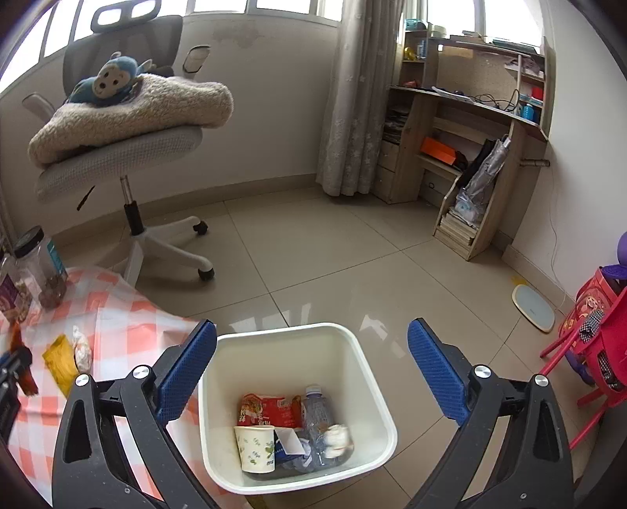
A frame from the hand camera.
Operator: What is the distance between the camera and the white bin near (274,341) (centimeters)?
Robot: 33.9 cm
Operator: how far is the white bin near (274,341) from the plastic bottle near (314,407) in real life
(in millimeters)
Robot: 205 mm
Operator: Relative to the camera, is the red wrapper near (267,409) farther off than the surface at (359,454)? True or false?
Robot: true
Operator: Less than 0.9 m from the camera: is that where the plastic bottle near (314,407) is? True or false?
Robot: true
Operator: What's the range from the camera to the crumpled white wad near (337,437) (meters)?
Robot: 0.337 m
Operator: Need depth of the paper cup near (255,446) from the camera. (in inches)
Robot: 10.7 in
